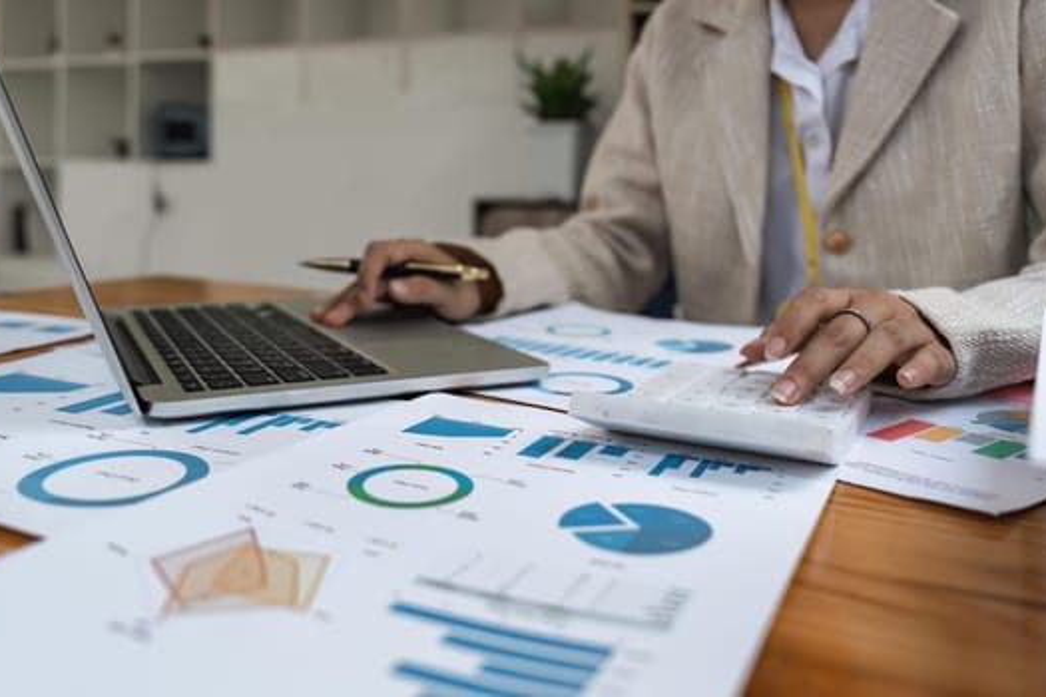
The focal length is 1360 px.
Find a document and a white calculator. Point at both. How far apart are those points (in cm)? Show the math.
Document: pixel (883, 447), depth ≈ 58.8 cm
White calculator: pixel (728, 415), depth ≈ 55.6 cm
Difference in the image plane ≈ 7.4 cm
Depth difference = 58.8 - 55.6 = 3.2 cm
Total distance = sqrt(difference in the image plane^2 + depth difference^2) = sqrt(7.4^2 + 3.2^2) = 8.1 cm
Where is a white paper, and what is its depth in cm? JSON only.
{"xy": [606, 349], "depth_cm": 77.9}
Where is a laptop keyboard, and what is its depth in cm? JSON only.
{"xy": [246, 347], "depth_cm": 71.9}
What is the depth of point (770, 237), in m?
1.05
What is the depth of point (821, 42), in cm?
101.3
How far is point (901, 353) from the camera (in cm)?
63.8
